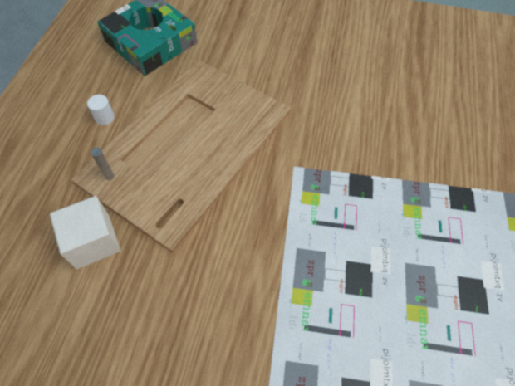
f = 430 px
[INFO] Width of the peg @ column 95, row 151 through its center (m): 0.01
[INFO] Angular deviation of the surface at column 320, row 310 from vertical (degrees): 90
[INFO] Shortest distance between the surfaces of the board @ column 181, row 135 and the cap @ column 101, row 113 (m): 0.02
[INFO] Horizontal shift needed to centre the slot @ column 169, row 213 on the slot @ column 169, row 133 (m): 0.09
